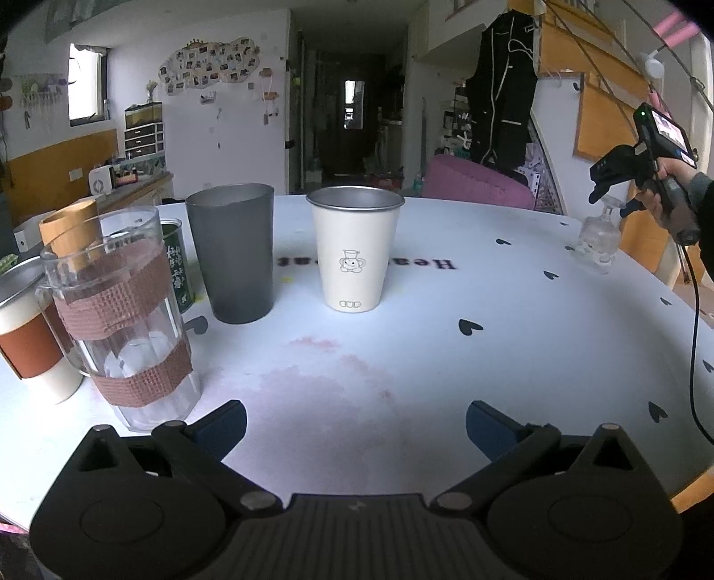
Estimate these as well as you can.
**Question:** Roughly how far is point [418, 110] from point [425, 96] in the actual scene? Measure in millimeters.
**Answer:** Approximately 140 mm.

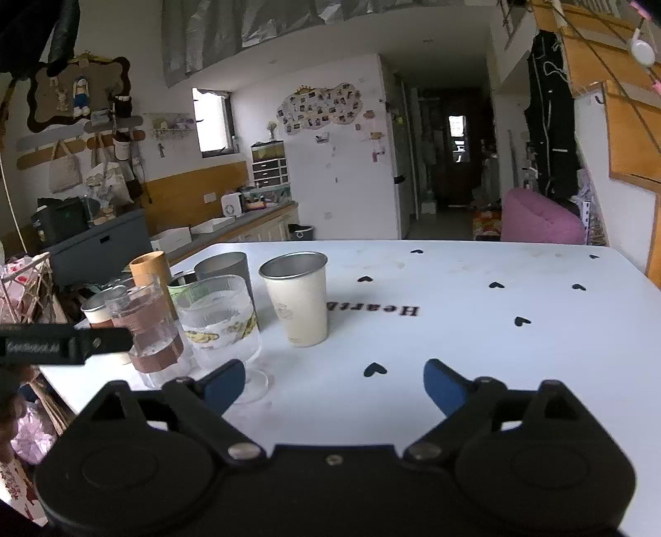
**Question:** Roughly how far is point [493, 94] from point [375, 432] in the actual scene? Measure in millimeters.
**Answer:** Approximately 2961 mm.

